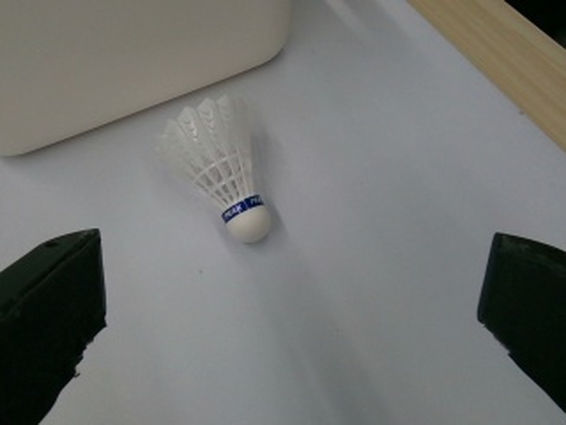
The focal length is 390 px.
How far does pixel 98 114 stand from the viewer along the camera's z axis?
25.3 cm

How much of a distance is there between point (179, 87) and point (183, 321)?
0.16 m

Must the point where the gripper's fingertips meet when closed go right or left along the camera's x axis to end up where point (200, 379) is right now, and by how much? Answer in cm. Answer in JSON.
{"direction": "left", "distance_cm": 4.3}

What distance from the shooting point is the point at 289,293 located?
8.77 inches

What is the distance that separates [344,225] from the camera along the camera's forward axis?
0.24m

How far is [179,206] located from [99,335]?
0.09 metres

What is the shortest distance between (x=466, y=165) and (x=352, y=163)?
0.244ft

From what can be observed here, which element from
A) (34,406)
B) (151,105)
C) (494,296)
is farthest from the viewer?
(151,105)

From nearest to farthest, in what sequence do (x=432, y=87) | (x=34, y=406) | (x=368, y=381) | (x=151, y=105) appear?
1. (x=34, y=406)
2. (x=368, y=381)
3. (x=151, y=105)
4. (x=432, y=87)

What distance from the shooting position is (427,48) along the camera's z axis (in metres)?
0.31

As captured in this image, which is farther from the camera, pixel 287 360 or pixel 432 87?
pixel 432 87

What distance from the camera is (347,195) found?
25.2 cm

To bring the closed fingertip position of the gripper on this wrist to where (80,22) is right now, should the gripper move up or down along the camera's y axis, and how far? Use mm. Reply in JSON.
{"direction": "up", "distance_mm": 109}

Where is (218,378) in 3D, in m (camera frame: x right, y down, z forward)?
(-0.034, 0.088, 0.200)

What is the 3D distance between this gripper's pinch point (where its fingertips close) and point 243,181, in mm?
114

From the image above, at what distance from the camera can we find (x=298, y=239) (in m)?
0.24

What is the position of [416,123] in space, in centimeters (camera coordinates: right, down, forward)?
(9.4, -6.3, 27.9)

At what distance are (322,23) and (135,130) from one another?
17.8cm

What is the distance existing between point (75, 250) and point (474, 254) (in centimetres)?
22.5

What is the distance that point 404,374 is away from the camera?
20.5 cm

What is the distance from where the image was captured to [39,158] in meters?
0.26

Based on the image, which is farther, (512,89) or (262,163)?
(512,89)

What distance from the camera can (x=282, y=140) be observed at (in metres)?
0.27

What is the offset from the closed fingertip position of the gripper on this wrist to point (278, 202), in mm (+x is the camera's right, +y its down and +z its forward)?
(-3, -15, 136)

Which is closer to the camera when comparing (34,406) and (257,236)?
(34,406)

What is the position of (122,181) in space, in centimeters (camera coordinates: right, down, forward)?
(-10.9, -2.1, 25.2)

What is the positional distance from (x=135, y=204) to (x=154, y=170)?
0.03 m
